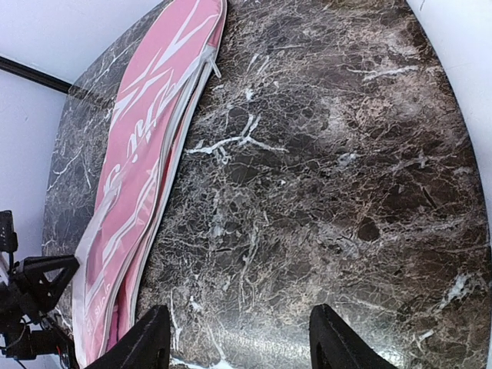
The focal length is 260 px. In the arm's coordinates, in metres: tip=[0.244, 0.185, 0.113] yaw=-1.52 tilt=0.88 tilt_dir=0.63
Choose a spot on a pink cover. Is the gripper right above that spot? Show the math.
Pink cover: at (171, 51)
Going straight down, the gripper lands at: (320, 285)
Gap right in the image ≈ -0.168 m
Gap up in the image ≈ 0.287 m
Image right, in the arm's axes = (cos(yaw), sin(yaw)) = (cos(-1.52), sin(-1.52)) = (0.051, -0.999)
Image up, in the arm's axes = (-sin(yaw), cos(yaw)) = (0.999, 0.051)
Move = gap right × image right + gap up × image up = -0.168 × (0.051, -0.999) + 0.287 × (0.999, 0.051) = (0.278, 0.182) m
New position = tip + move = (0.244, 0.185) + (0.278, 0.182) = (0.522, 0.367) m
Distance to move = √(0.278² + 0.182²) = 0.332 m
Lined up (within 0.02 m)? 0.332 ≥ 0.02, so no
